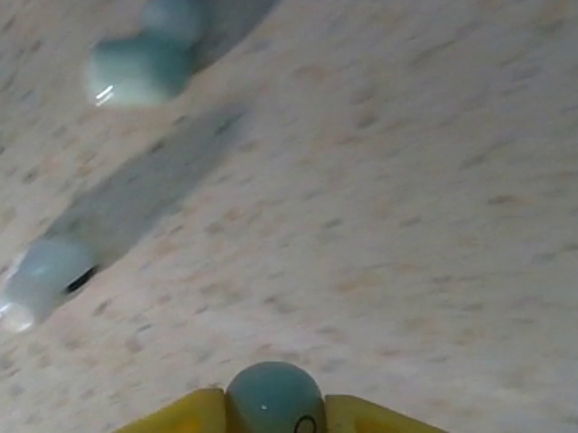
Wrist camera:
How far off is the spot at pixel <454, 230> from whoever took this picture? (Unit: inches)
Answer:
4.9
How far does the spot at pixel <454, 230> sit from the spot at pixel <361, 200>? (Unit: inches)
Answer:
0.8
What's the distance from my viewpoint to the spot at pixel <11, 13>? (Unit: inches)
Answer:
5.4
